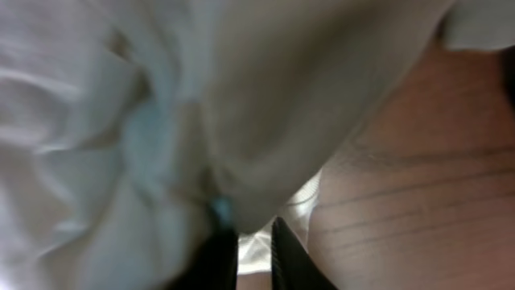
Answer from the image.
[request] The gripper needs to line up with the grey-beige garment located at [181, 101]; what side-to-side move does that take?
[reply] left: 2.9 centimetres
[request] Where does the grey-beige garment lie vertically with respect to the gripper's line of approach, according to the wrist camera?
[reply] up: 4.4 centimetres
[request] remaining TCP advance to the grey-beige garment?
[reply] 2.7 centimetres
